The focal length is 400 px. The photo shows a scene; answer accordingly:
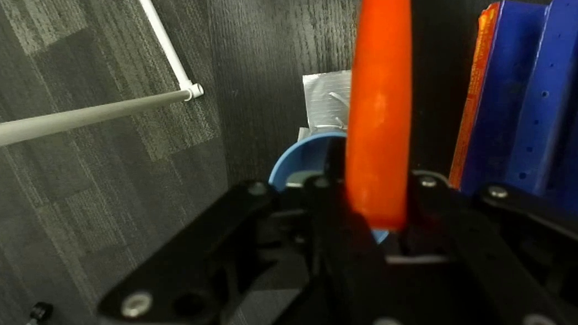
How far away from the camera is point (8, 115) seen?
4.713ft

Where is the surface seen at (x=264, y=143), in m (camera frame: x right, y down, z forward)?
(-0.025, -0.019, 0.408)

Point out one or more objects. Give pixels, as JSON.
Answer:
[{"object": "cup", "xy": [292, 159]}]

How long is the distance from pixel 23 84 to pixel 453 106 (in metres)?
1.503

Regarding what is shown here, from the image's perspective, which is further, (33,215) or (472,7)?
(33,215)

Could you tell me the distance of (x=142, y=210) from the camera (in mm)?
1471

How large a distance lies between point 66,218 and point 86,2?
2.533ft

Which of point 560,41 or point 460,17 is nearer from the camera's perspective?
point 560,41

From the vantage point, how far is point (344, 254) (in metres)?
0.092

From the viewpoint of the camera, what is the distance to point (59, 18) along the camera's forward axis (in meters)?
1.341

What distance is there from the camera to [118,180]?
1.453 m

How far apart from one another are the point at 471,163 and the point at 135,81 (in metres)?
1.250

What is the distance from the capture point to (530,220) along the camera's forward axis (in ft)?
0.369

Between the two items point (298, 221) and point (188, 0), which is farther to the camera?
point (188, 0)

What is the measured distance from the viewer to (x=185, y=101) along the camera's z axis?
137.2 centimetres

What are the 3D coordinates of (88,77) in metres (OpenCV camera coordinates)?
(-0.686, -0.291, 1.381)

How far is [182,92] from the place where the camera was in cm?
126.1

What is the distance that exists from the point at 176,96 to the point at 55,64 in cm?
50.9
